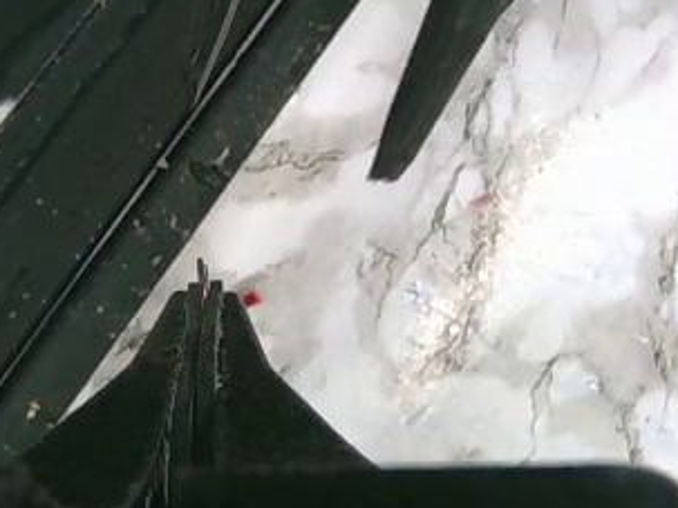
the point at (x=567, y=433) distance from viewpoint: 35.9 centimeters
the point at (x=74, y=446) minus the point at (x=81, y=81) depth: -27.4 centimeters
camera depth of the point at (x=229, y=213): 35.7 centimeters
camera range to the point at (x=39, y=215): 34.7 centimeters
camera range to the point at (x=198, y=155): 36.2 centimeters
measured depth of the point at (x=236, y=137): 36.6 centimeters
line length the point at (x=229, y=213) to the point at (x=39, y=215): 7.7 centimeters
